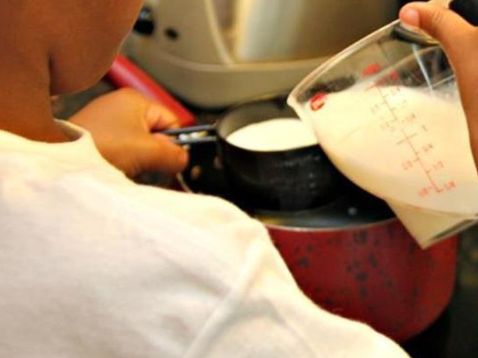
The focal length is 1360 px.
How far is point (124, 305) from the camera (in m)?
0.65
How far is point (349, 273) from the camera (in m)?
0.85
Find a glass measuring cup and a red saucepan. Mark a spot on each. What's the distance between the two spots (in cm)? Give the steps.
Glass measuring cup: pixel (402, 123), depth ≈ 80.1 cm
Red saucepan: pixel (325, 226), depth ≈ 84.4 cm
Offset in the image plane ≈ 7.9 cm
Depth offset = 84.4 − 80.1 = 4.3 cm
Distance = √(offset in the image plane² + depth offset²) = √(7.9² + 4.3²) = 9.0 cm
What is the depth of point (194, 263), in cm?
64.8
